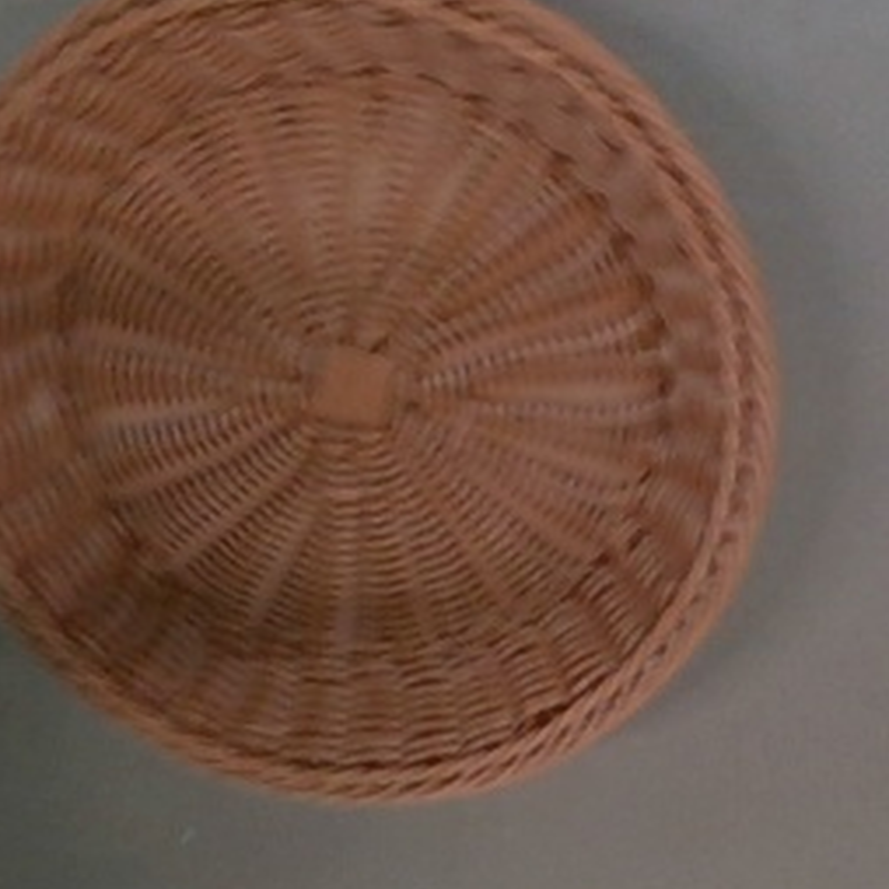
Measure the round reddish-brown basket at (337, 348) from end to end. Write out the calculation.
Physical size ≈ 28.8 cm
Edge pixels: (28, 56), (659, 687)
Apparent size = sqrt((659 - 28)^2 + (687 - 56)^2) = 892 px
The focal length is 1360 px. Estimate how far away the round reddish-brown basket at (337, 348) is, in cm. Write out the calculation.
Distance from the camera = focal length * physical size / apparent size = 1360 * 28.8 / 892 = 43.9 cm
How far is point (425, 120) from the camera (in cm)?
46.2
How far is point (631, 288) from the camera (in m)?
0.48
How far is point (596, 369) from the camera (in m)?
0.49
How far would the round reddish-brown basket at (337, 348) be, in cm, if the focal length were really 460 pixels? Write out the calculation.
Distance from the camera = focal length * physical size / apparent size = 460 * 28.8 / 892 = 14.9 cm
